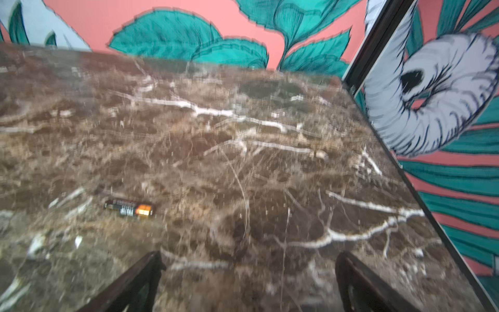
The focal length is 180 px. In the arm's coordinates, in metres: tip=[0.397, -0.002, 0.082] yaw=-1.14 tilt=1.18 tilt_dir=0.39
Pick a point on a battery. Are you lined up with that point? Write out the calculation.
Battery: pixel (130, 208)
Spot straight below the gripper: (236, 283)
Error right in the image ≈ -0.103 m
Error up in the image ≈ 0.054 m
Image right, in the arm's axes = (cos(yaw), sin(yaw)) = (cos(-1.14), sin(-1.14)) = (0.418, -0.909)
Image up, in the arm's axes = (-sin(yaw), cos(yaw)) = (0.909, 0.418)
Move = error right · image right + error up · image up = -0.103 · (0.418, -0.909) + 0.054 · (0.909, 0.418) = (0.006, 0.116) m
Goal = tip + move = (0.397, -0.002) + (0.006, 0.116) = (0.403, 0.114) m
Distance to move = √(0.006² + 0.116²) = 0.116 m
Lined up (within 0.02 m)? 0.116 ≥ 0.02, so no
